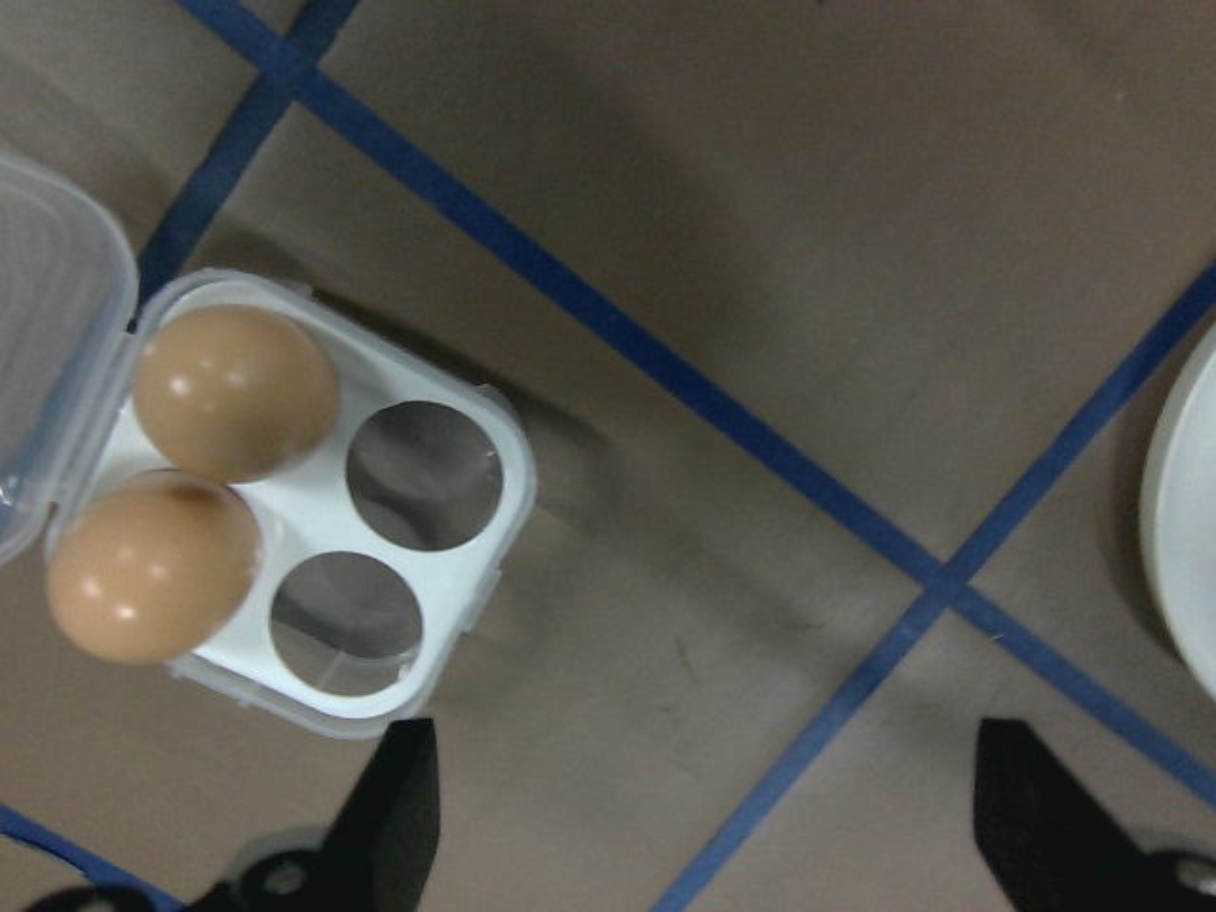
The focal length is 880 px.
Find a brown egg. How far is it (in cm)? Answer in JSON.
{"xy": [230, 428], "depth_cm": 19.2}
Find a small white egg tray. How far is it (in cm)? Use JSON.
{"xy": [301, 504], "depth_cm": 22.0}
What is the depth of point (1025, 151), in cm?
23.8
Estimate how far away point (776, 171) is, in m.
0.236
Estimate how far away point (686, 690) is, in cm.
27.2
